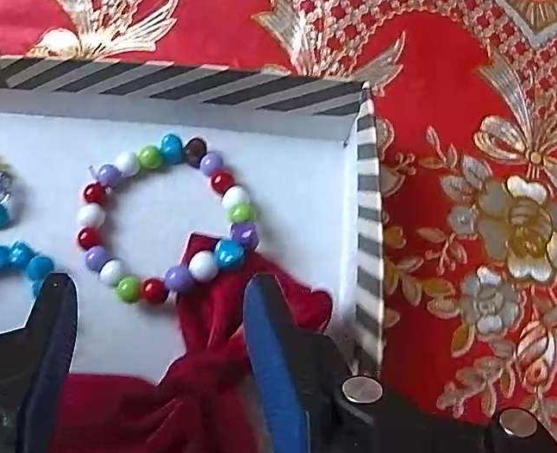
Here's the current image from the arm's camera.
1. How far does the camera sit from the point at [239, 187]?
The camera is separated from the point at [239, 187] by 19.3 centimeters.
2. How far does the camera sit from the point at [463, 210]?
The camera is separated from the point at [463, 210] by 20.8 centimeters.
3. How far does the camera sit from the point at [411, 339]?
The camera is separated from the point at [411, 339] by 18.5 centimeters.
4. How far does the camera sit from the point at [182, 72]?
The camera is separated from the point at [182, 72] by 18.5 centimeters.
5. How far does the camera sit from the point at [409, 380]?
The camera is separated from the point at [409, 380] by 17.8 centimeters.
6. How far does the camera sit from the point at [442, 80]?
The camera is separated from the point at [442, 80] by 22.9 centimeters.
